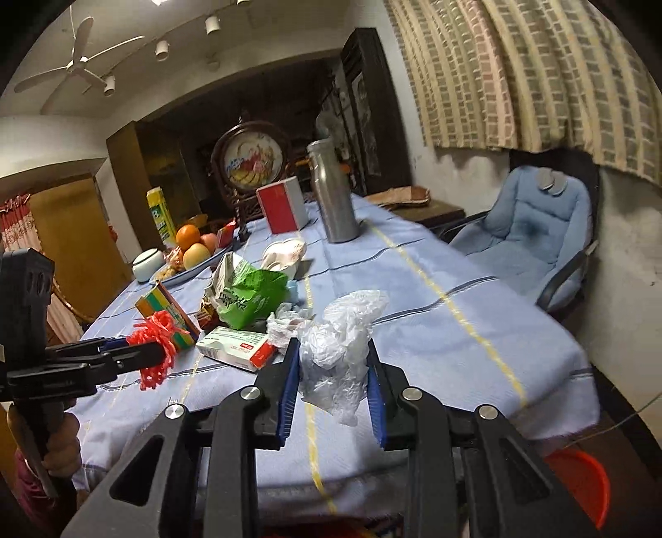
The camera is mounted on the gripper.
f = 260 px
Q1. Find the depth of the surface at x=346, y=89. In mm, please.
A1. Somewhere near 1853 mm.

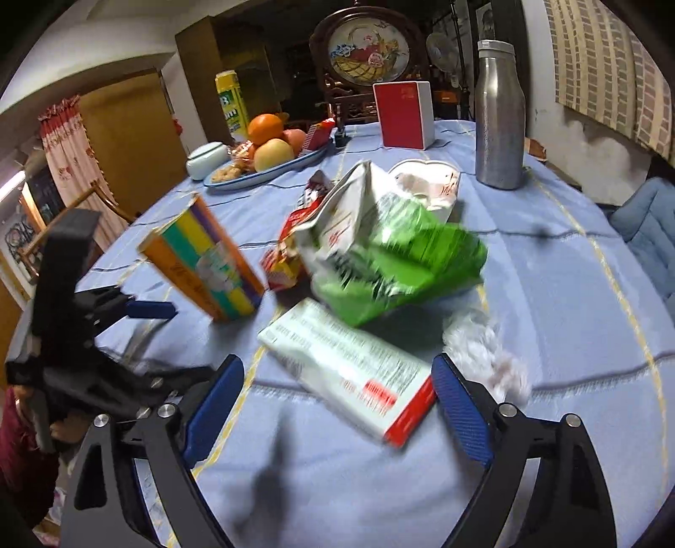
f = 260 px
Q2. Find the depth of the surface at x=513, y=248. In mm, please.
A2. Somewhere near 202 mm.

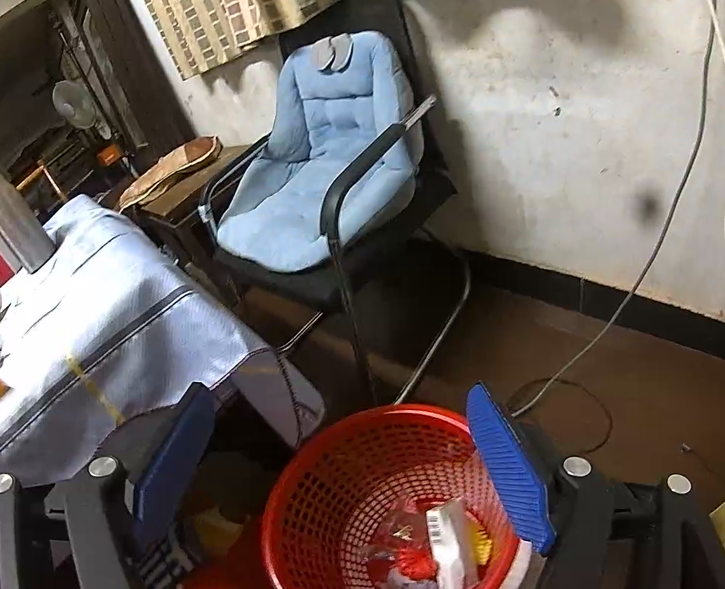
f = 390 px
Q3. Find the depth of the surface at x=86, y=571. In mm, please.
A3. Somewhere near 40 mm.

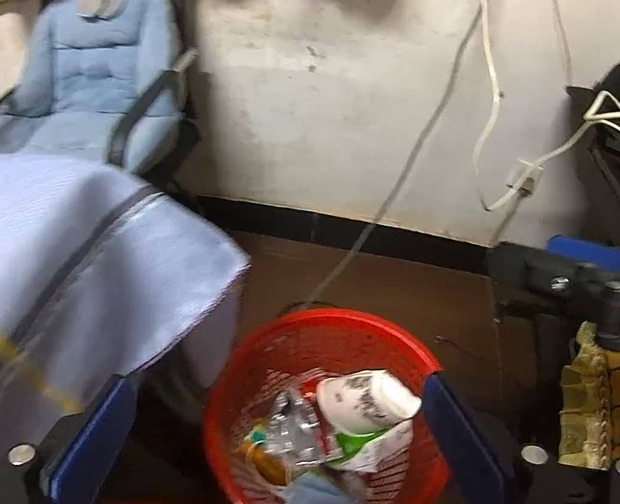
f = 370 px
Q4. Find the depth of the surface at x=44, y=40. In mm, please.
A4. Somewhere near 628 mm.

